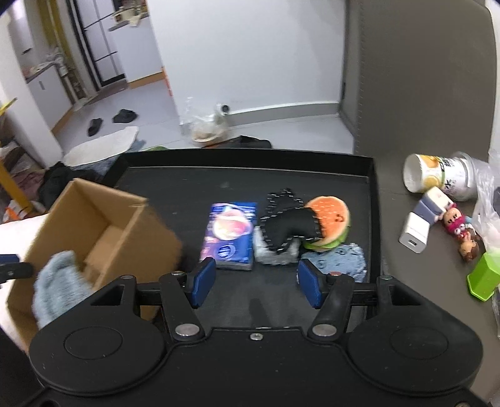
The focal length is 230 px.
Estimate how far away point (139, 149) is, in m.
1.232
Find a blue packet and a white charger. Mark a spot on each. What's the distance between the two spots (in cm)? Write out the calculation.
Blue packet: at (230, 228), depth ≈ 24.5 cm
White charger: at (415, 231), depth ≈ 25.1 cm
Offset across the image ≈ 23.6 cm
Depth offset = 25.1 − 24.5 = 0.6 cm
Straight-line distance = √(offset across the image² + depth offset²) = √(23.6² + 0.6²) = 23.6 cm
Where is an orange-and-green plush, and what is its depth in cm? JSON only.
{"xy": [332, 211], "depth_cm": 22.2}
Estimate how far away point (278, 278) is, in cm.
22.6
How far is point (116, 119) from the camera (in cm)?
148.9
